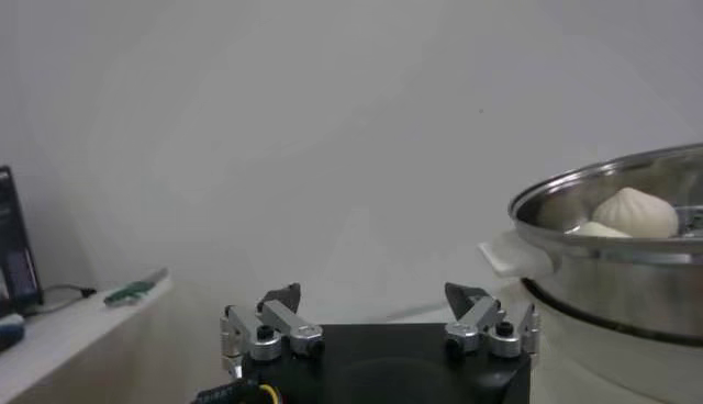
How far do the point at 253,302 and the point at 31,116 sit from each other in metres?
0.534

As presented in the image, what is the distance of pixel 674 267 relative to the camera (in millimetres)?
219

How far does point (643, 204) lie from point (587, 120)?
279 millimetres

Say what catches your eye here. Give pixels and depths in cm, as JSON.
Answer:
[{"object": "steamer", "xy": [615, 258], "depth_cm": 24.2}]

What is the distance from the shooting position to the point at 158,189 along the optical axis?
0.668 meters

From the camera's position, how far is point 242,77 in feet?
2.042

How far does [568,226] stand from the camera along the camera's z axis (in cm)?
43.3

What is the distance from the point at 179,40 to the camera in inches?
24.32

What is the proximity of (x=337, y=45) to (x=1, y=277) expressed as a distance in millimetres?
705

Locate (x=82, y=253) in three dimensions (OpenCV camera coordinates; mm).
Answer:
(-532, 93, 698)

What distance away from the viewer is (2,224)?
0.626m

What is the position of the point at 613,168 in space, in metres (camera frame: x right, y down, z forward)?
(0.318, -0.045, 0.440)

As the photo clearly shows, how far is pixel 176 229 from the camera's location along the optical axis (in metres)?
0.679

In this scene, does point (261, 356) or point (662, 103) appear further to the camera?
point (662, 103)

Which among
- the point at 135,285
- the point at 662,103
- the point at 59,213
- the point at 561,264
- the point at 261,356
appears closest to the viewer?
the point at 261,356

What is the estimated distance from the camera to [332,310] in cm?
68.9

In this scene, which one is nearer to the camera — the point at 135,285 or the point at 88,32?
the point at 135,285

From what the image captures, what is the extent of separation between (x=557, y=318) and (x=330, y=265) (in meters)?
0.429
